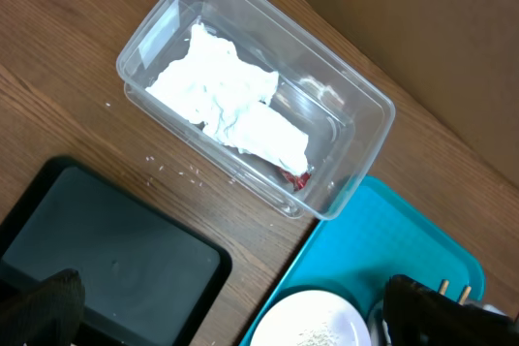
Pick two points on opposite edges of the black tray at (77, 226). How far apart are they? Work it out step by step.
Actual size ≈ 28.7 cm
Edge pixels: (7, 216), (197, 328)
Size in pixels = √((197 − 7)² + (328 − 216)²) = 221 px
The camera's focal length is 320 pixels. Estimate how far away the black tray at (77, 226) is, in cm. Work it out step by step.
Depth = focal length × actual size ÷ size in pixels = 320 × 28.7 ÷ 221 = 41.6 cm
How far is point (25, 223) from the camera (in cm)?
40.2
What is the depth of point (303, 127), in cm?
49.0
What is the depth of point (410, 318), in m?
0.082
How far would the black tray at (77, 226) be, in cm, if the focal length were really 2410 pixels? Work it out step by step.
Depth = focal length × actual size ÷ size in pixels = 2410 × 28.7 ÷ 221 = 313.0 cm
